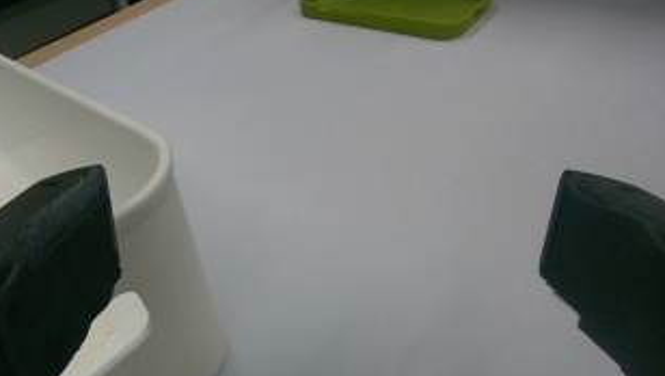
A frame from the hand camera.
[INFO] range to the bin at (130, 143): 5 inches.
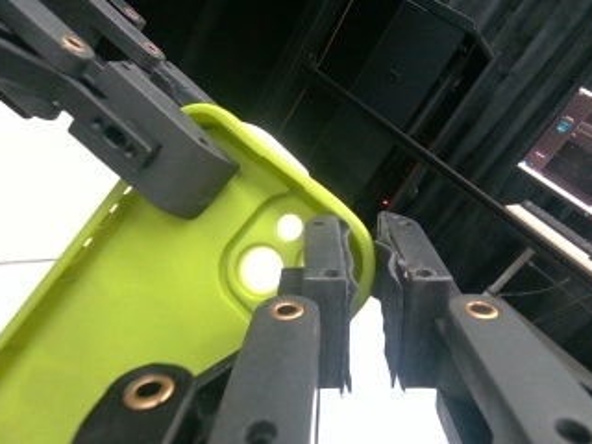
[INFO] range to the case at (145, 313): 4 inches.
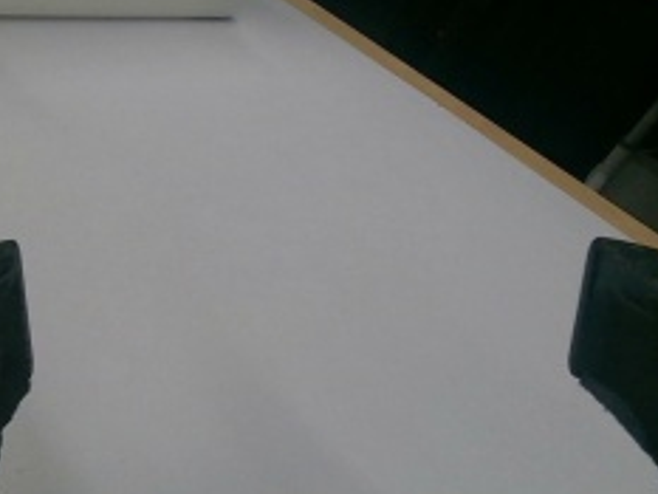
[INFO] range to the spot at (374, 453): 8 inches.
